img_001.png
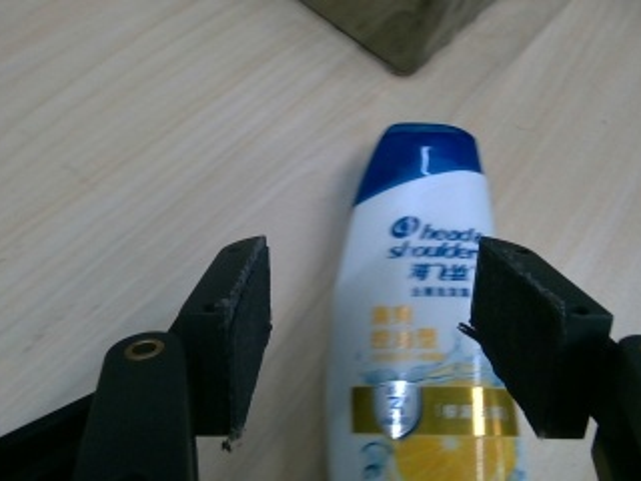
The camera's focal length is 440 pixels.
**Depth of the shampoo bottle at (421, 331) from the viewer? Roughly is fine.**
approximately 131 millimeters

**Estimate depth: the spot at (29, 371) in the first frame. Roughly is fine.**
approximately 149 millimeters

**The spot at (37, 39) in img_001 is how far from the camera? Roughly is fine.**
approximately 205 millimeters

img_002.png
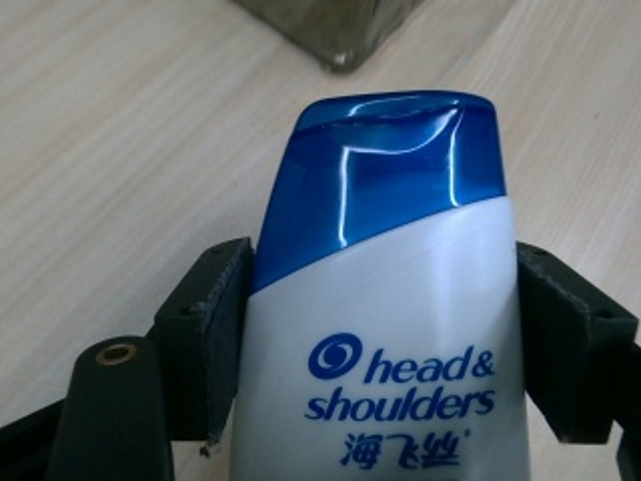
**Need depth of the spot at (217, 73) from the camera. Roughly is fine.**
approximately 170 millimeters

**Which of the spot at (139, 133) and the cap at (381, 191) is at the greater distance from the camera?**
the spot at (139, 133)

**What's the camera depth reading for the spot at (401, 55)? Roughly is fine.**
approximately 182 millimeters

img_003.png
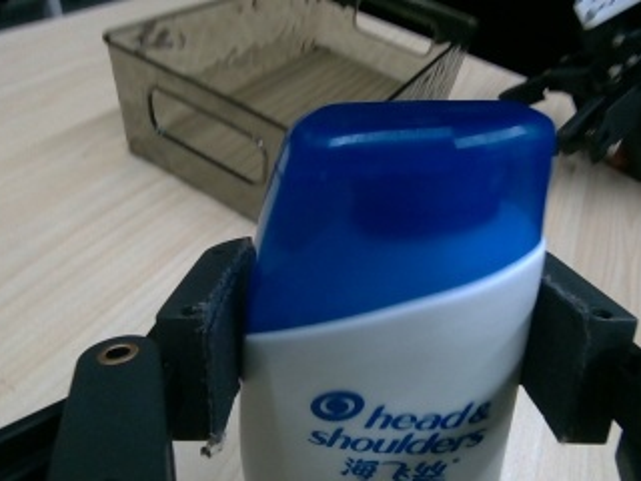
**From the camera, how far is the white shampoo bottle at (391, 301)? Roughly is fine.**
approximately 69 millimeters

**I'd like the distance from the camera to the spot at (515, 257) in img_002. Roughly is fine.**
approximately 85 millimeters

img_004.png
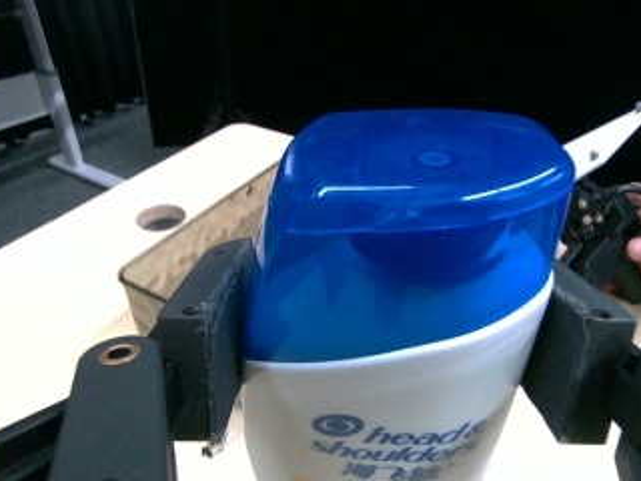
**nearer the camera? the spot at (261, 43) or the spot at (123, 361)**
the spot at (123, 361)

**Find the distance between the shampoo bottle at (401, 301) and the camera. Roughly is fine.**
approximately 66 millimeters

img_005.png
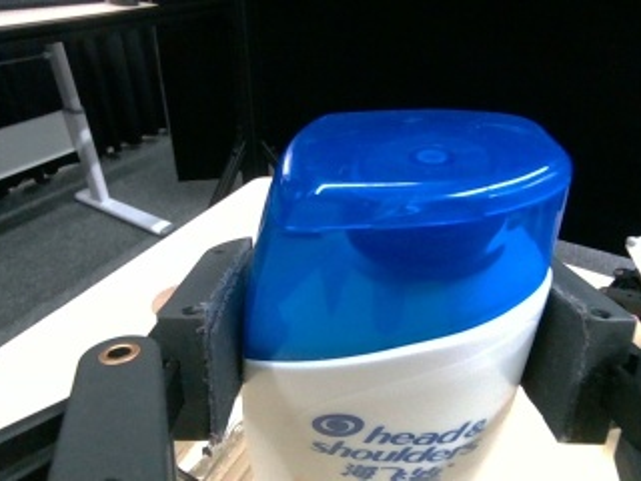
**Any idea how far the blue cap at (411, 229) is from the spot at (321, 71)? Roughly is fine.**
approximately 1160 millimeters

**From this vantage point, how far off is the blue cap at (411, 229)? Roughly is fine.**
approximately 61 millimeters

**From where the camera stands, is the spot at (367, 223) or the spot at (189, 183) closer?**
the spot at (367, 223)

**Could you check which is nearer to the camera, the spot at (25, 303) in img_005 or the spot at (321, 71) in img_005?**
the spot at (321, 71) in img_005

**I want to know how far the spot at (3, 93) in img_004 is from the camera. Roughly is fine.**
approximately 1526 millimeters

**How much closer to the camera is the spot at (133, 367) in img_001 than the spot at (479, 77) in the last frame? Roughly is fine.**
850 millimeters

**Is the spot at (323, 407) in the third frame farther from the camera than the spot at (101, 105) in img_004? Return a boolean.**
false

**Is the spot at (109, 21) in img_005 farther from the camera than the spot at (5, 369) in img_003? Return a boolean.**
true

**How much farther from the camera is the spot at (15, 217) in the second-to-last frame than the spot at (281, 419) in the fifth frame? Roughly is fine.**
1458 millimeters

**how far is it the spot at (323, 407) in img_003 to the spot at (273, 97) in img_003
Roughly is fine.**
approximately 337 millimeters

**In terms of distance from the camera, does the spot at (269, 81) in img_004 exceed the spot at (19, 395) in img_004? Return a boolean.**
true

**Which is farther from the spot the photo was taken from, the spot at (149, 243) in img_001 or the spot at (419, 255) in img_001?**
the spot at (149, 243) in img_001

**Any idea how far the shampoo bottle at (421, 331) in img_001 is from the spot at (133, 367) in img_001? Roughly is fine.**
approximately 89 millimeters

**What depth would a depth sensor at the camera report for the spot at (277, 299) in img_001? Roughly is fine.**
approximately 168 millimeters

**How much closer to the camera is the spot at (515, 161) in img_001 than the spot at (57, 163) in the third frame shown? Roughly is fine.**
74 millimeters

